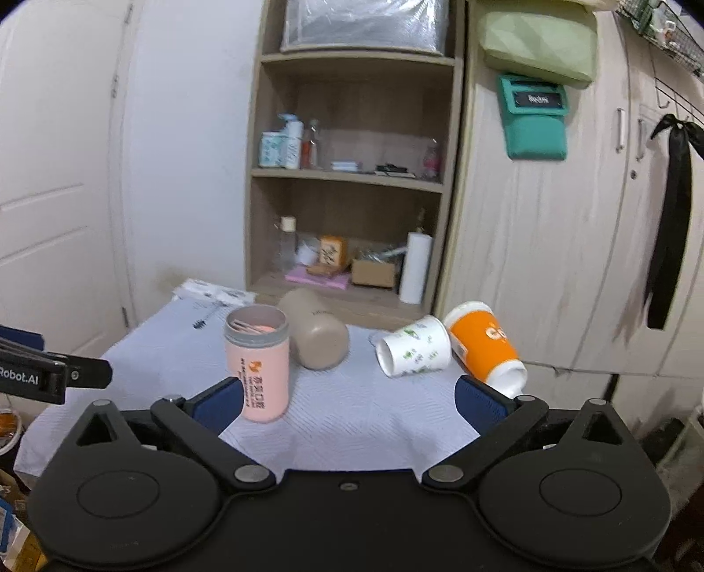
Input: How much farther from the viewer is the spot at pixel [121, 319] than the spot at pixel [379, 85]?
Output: 50.2 centimeters.
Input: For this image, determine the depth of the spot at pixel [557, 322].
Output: 65.4 centimeters.
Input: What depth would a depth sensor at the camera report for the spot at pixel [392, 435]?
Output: 32.5 centimeters.
